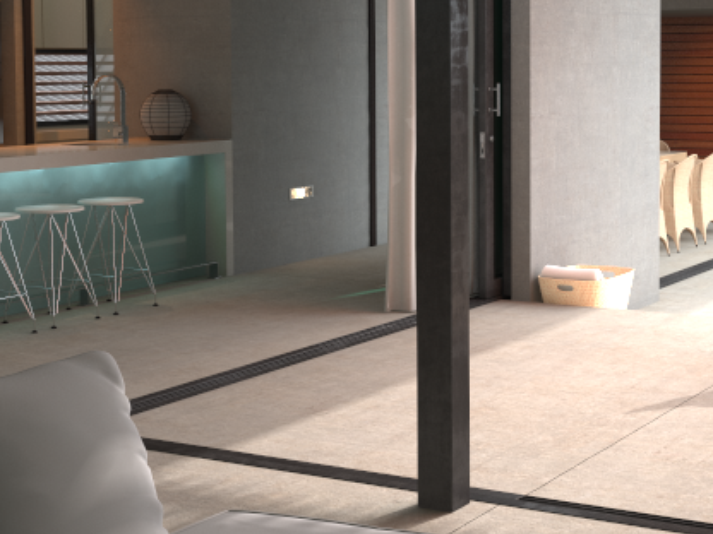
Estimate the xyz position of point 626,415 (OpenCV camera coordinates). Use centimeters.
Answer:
(108, 59, 612)

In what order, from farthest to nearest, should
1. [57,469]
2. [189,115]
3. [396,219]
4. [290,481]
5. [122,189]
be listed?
[189,115] → [122,189] → [396,219] → [290,481] → [57,469]

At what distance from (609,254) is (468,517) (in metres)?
5.53

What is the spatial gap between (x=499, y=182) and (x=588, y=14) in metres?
1.34

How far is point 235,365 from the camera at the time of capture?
279 inches

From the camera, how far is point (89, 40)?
11.3 m

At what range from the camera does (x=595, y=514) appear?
4723 mm

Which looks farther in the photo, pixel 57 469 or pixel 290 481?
pixel 290 481

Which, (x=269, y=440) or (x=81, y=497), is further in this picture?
(x=269, y=440)

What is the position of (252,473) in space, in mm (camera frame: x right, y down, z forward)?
(-353, 701, 5251)

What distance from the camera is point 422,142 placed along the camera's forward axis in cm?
467

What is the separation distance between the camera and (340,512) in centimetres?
479

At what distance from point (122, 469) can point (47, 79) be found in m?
10.2

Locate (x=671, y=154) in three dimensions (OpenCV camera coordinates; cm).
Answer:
(315, -113, 1509)

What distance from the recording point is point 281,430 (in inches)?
234

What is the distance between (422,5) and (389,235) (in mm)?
3905

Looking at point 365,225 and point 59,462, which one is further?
point 365,225

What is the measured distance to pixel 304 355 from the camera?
7324 millimetres

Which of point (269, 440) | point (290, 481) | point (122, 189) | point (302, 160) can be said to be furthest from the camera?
point (302, 160)

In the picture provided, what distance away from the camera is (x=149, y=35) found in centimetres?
1024

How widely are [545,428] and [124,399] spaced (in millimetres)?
3324

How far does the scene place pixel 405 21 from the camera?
8.34m

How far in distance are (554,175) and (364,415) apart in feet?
11.3
